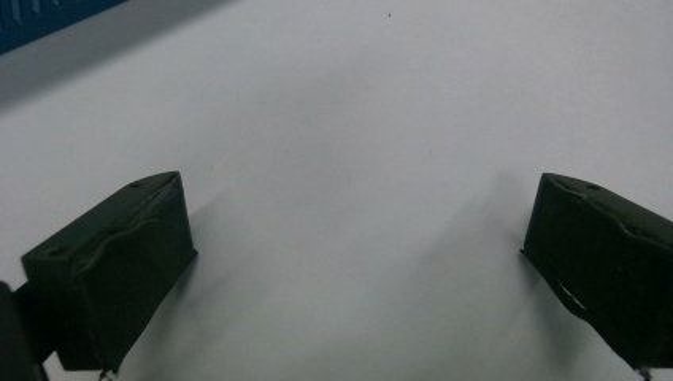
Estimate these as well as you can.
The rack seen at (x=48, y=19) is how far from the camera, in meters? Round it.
0.12
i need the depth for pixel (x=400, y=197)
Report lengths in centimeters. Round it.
10
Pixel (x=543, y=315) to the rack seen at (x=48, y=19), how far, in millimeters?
183
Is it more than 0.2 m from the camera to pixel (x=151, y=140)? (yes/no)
no
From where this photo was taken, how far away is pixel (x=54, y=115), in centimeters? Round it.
11
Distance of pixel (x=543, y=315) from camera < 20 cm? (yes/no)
yes
